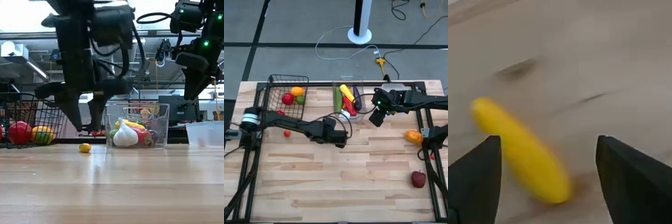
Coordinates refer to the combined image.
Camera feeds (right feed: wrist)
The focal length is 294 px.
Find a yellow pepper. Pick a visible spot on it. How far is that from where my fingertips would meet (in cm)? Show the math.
Where the fingertips would meet: at (550, 147), depth ~ 11.0 cm
Yellow pepper: at (523, 153), depth ~ 14.2 cm
Ahead = object depth - fingertip depth = 14.2 - 11.0 = 3.2 cm
Right of the fingertips ~ -1.0 cm
Down from the fingertips ~ 0.8 cm
Total distance = sqrt(ahead**2 + right**2 + down**2) = sqrt(3.2**2 + (-1.0)**2 + 0.8**2) = 3.4 cm
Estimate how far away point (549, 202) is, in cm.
14.7
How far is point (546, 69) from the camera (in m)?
0.153
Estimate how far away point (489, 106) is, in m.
0.148
